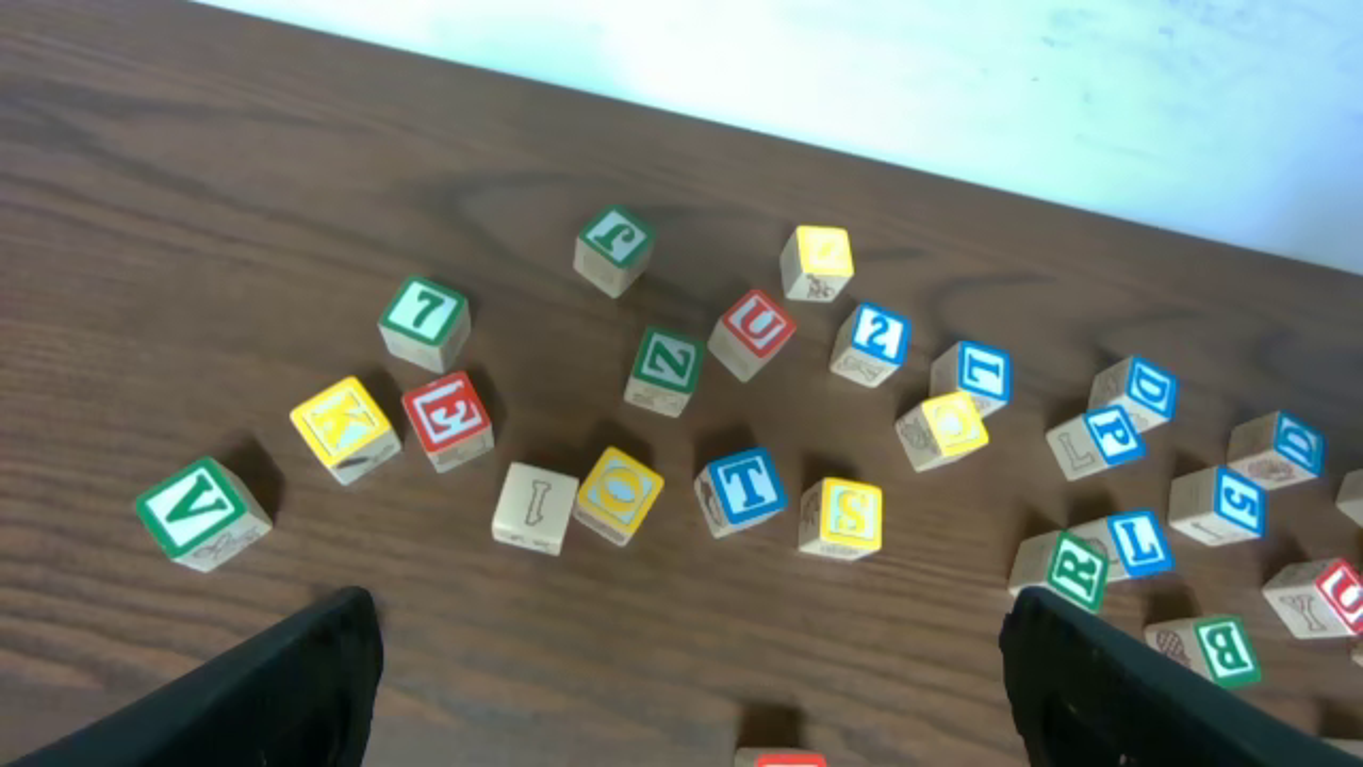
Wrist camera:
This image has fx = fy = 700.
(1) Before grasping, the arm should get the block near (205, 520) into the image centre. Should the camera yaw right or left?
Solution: Left
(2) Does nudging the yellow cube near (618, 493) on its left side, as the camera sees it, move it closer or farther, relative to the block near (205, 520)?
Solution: Farther
